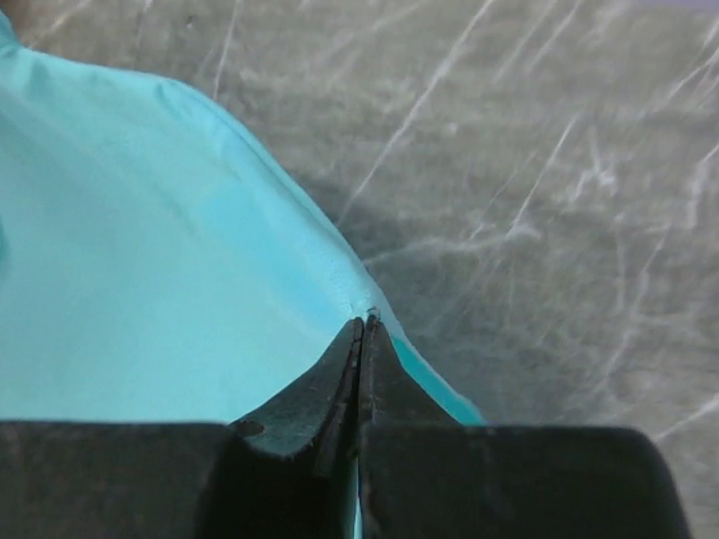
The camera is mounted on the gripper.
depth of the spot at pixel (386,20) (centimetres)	44
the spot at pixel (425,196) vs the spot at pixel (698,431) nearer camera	spot at pixel (698,431)
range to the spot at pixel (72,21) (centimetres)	54
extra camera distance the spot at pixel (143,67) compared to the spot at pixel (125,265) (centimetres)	13
